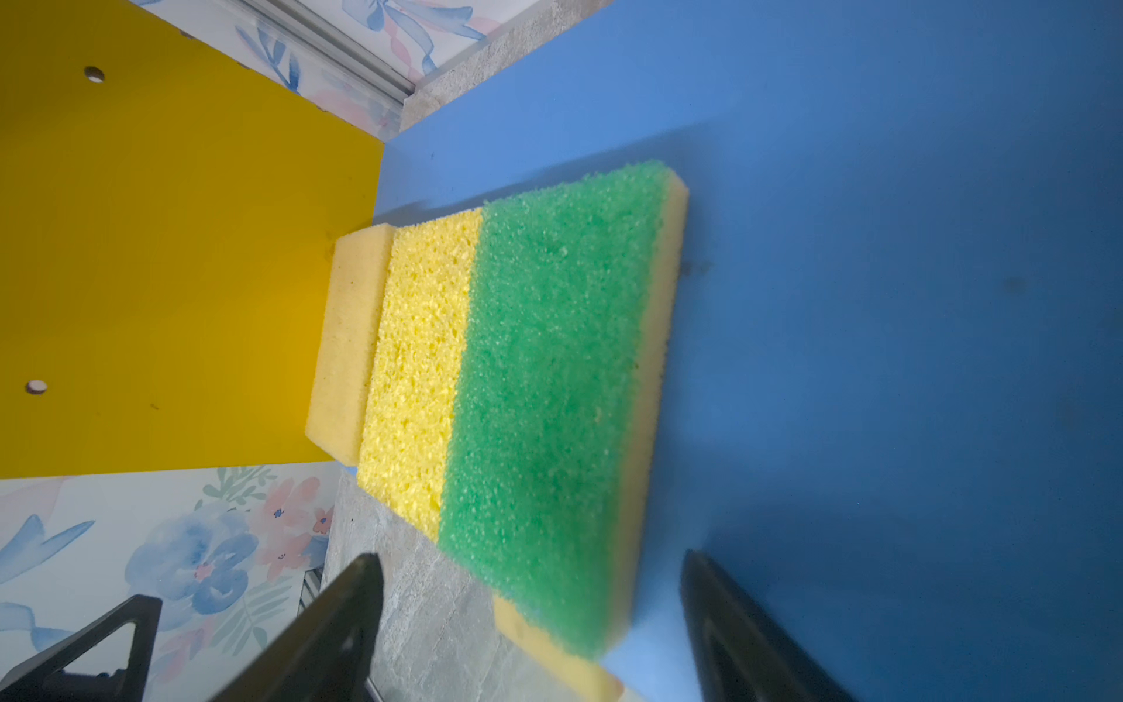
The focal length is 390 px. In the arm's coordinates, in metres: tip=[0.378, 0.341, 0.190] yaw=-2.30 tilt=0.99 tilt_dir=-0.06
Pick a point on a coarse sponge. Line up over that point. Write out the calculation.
Coarse sponge: at (341, 386)
Going straight down, the gripper lands at: (527, 575)
Gap right in the image ≈ -0.143 m
Gap up in the image ≈ 0.061 m
Image right, in the arm's axes = (cos(yaw), sin(yaw)) = (cos(-2.30), sin(-2.30)) = (-0.666, -0.746)
Image up, in the arm's axes = (-sin(yaw), cos(yaw)) = (0.746, -0.666)
Move = gap right · image right + gap up · image up = -0.143 · (-0.666, -0.746) + 0.061 · (0.746, -0.666) = (0.141, 0.066) m
Goal = tip + move = (0.378, 0.341) + (0.141, 0.066) = (0.519, 0.407) m
Distance to move = √(0.141² + 0.066²) = 0.156 m
Lined up before moving (within 0.02 m)? 0.156 ≥ 0.02, so no
